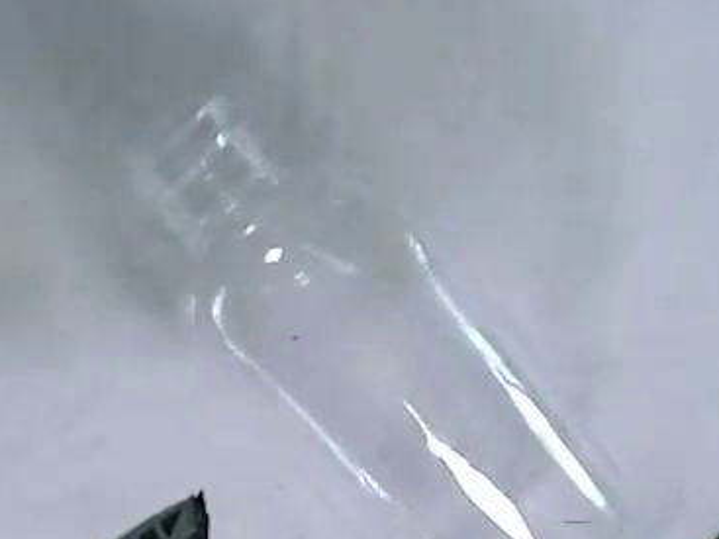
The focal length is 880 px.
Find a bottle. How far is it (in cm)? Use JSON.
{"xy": [306, 279], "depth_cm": 16.2}
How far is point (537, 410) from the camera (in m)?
0.192
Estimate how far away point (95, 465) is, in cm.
15.0
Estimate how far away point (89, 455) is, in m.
0.150
